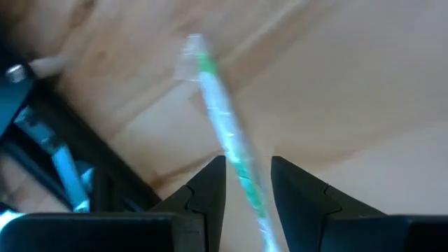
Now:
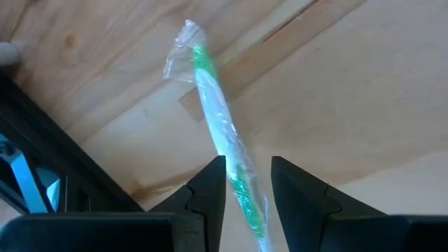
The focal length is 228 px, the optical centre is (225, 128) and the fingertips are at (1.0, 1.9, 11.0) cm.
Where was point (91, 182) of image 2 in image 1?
[117, 172]
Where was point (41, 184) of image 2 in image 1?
[79, 173]
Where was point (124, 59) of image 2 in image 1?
[143, 67]
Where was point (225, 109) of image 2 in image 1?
[228, 105]
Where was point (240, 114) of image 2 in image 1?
[242, 104]
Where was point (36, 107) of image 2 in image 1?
[73, 110]
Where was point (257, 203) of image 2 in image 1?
[259, 184]
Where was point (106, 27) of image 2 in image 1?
[129, 42]
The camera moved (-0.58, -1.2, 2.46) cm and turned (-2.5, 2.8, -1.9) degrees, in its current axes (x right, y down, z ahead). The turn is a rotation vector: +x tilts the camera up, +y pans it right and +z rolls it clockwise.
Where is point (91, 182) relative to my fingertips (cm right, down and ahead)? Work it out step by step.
Match in image 1: (117, 172)
Lens distortion: small
Corrected for the turn = (117, 172) rotated by (2.5, -2.8, 1.9) degrees = (103, 159)
Parallax in y = 159 - 182 = -23 px
Pixels from centre = 159 - 128 = 31 px
Depth = (focal length * move down - pixels from centre * move ahead) / parallax = (228 * (-1.2) - 31 * 2.46) / (-23) = (-273.6 - 76.26) / (-23) = -349.86 / (-23) = 15.2 cm
Right of the camera ≈ -9.1 cm
Down from the camera ≈ 3.7 cm
From the fingertips = (right, down, depth) - fingertips = (-9.1, 3.7, 15.2) - (1.0, 1.9, 11.0) = (-10.1, 1.8, 4.2) cm
Would closing now pinch that exact spot? no
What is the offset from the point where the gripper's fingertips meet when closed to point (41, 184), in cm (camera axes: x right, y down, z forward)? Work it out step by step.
Match in image 1: (79, 173)
Lens distortion: small
Corrected for the turn = (79, 173) rotated by (2.5, -2.8, 1.9) degrees = (63, 159)
Parallax in y = 159 - 184 = -25 px
Pixels from centre = 159 - 128 = 31 px
Depth = (focal length * move down - pixels from centre * move ahead) / parallax = (228 * (-1.2) - 31 * 2.46) / (-25) = (-273.6 - 76.26) / (-25) = -349.86 / (-25) = 14.0 cm
Right of the camera ≈ -11.5 cm
Down from the camera ≈ 3.5 cm
From the fingertips = (right, down, depth) - fingertips = (-11.5, 3.5, 14.0) - (1.0, 1.9, 11.0) = (-12.5, 1.6, 3.0) cm
Would closing now pinch that exact spot? no
